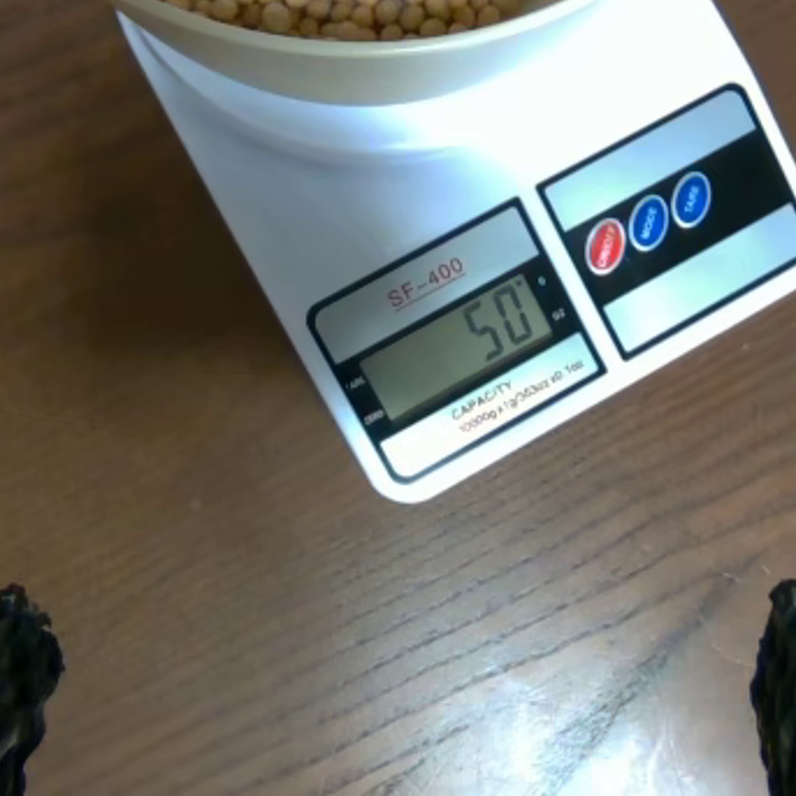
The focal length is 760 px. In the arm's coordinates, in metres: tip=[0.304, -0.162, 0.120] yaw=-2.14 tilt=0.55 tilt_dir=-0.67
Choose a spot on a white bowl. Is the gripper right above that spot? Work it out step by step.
White bowl: pixel (309, 68)
Spot straight below the gripper: (381, 536)
Gap right in the picture ≈ -0.017 m
Gap up in the picture ≈ 0.094 m
Picture right, in the arm's axes = (cos(yaw), sin(yaw)) = (cos(-2.14), sin(-2.14)) = (-0.539, -0.842)
Picture up, in the arm's axes = (-sin(yaw), cos(yaw)) = (0.842, -0.539)
Move = gap right * picture right + gap up * picture up = -0.017 * (-0.539, -0.842) + 0.094 * (0.842, -0.539) = (0.088, -0.036) m
Goal = tip + move = (0.304, -0.162) + (0.088, -0.036) = (0.392, -0.198) m
Length of the move = sqrt(0.088^2 + (-0.036)^2) = 0.095 m
Lined up (within 0.02 m)? 0.095 >= 0.02, so no
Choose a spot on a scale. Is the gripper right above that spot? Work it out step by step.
Scale: pixel (511, 235)
Spot straight below the gripper: (381, 536)
Gap right in the picture ≈ 0.034 m
Gap up in the picture ≈ 0.086 m
Picture right, in the arm's axes = (cos(yaw), sin(yaw)) = (cos(-2.14), sin(-2.14)) = (-0.539, -0.842)
Picture up, in the arm's axes = (-sin(yaw), cos(yaw)) = (0.842, -0.539)
Move = gap right * picture right + gap up * picture up = 0.034 * (-0.539, -0.842) + 0.086 * (0.842, -0.539) = (0.054, -0.075) m
Goal = tip + move = (0.304, -0.162) + (0.054, -0.075) = (0.358, -0.237) m
Length of the move = sqrt(0.054^2 + (-0.075)^2) = 0.092 m
Lined up (within 0.02 m)? 0.092 >= 0.02, so no
